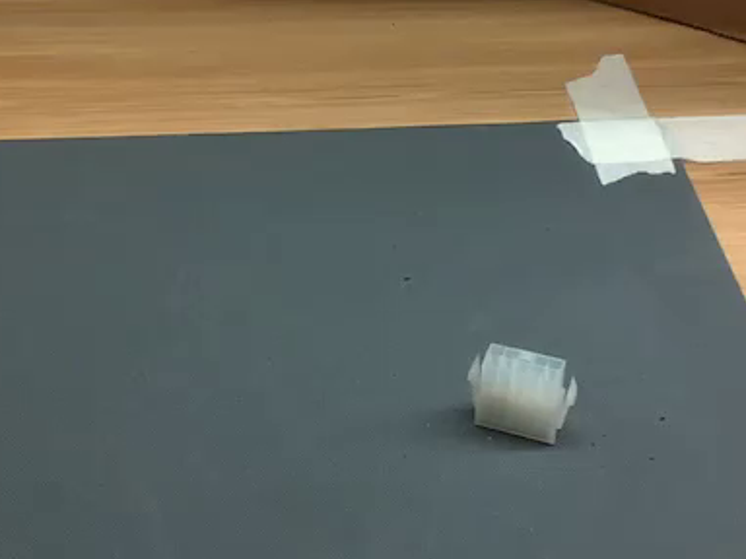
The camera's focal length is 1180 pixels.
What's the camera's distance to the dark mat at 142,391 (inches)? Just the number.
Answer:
14.3
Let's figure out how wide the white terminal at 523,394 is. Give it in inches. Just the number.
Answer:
1.2
